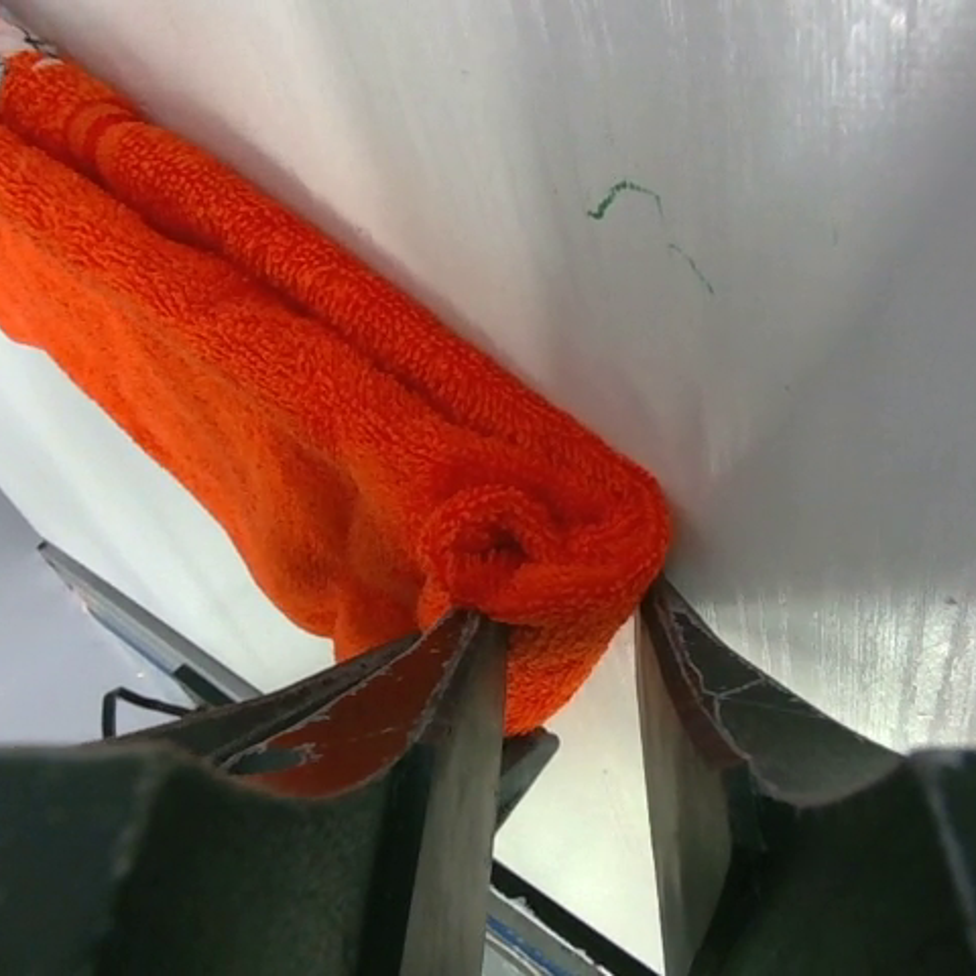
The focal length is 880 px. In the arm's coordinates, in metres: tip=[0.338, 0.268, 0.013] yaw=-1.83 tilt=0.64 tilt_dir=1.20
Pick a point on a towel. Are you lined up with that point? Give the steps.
Towel: at (413, 497)
Where the gripper would land, going straight down: (569, 590)
Gap right in the image ≈ -0.023 m
Gap up in the image ≈ 0.017 m
Image right, in the arm's axes = (cos(yaw), sin(yaw)) = (cos(-1.83), sin(-1.83)) = (-0.256, -0.967)
Image up, in the arm's axes = (-sin(yaw), cos(yaw)) = (0.967, -0.256)
Move = gap right × image right + gap up × image up = -0.023 × (-0.256, -0.967) + 0.017 × (0.967, -0.256) = (0.022, 0.018) m
Target = tip + move = (0.338, 0.268) + (0.022, 0.018) = (0.360, 0.286) m
Distance to move = √(0.022² + 0.018²) = 0.028 m
Lined up (within 0.02 m)? 0.028 ≥ 0.02, so no
